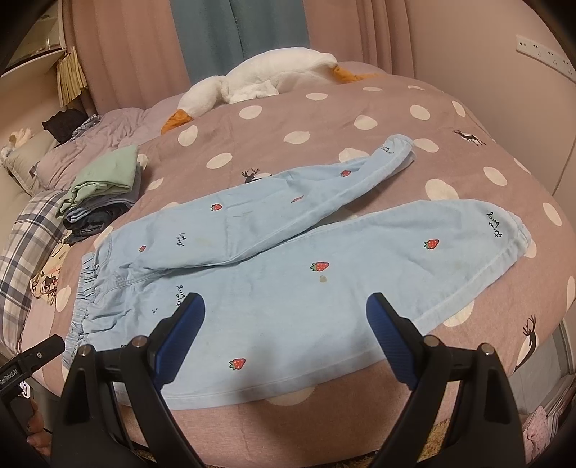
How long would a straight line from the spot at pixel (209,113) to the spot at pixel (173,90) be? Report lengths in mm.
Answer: Around 904 millimeters, point to point.
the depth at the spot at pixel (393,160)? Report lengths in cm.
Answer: That's 31.9 centimeters.
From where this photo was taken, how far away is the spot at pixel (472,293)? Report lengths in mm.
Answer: 186 millimeters.
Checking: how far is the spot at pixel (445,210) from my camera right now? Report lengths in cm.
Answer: The camera is 23.9 centimeters from the spot at pixel (445,210).
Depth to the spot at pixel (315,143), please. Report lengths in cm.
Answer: The depth is 47.5 centimeters.
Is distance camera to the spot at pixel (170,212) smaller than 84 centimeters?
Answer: Yes.
